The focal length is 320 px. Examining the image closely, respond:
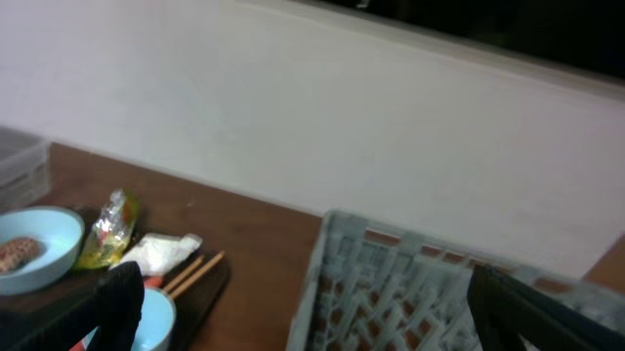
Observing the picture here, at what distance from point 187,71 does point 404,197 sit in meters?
0.47

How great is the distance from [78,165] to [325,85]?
1.678 feet

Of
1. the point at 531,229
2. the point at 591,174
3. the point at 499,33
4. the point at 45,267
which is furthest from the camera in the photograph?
the point at 531,229

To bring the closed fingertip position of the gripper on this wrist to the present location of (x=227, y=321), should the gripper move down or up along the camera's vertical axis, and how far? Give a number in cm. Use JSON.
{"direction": "down", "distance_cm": 15.9}

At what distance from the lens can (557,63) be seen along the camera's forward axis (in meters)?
0.50

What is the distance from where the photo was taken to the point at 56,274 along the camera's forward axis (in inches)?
15.55

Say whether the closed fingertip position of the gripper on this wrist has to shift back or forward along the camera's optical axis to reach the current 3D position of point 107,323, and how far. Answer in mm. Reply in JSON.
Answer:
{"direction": "back", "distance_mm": 24}

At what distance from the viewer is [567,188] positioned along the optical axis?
1.855ft

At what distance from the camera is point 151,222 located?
53.6cm

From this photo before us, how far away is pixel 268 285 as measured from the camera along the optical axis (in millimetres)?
480

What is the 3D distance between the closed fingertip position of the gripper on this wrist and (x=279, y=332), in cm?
36.9

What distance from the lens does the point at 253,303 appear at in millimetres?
445

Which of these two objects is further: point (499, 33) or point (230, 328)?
point (499, 33)

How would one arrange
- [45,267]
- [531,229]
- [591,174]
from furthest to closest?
[531,229]
[591,174]
[45,267]

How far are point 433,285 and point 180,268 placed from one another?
393 millimetres

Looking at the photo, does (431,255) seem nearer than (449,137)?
Yes

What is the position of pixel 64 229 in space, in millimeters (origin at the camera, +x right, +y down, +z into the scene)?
(-341, 78, 438)

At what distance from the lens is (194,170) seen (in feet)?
2.16

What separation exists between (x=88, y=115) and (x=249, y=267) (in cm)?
46.1

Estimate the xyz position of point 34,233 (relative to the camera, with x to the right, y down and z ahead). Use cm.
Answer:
(-38.0, 8.3, 43.4)

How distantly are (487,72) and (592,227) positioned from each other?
1.222ft

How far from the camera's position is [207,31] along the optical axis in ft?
1.75

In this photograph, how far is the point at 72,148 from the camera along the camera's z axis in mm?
669

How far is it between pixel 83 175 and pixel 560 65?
0.86 m

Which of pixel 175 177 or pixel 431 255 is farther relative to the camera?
pixel 175 177

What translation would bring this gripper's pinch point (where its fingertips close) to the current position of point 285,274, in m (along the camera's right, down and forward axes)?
(-0.038, 0.127, 0.413)

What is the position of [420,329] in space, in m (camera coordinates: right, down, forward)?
(0.161, 0.225, 0.456)
